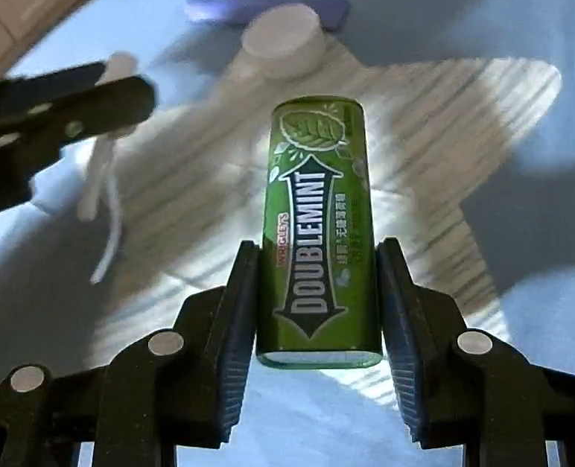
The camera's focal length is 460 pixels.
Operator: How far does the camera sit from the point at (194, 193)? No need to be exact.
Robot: Estimated at 19 cm.
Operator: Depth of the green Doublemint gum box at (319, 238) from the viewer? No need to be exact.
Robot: Around 11 cm.
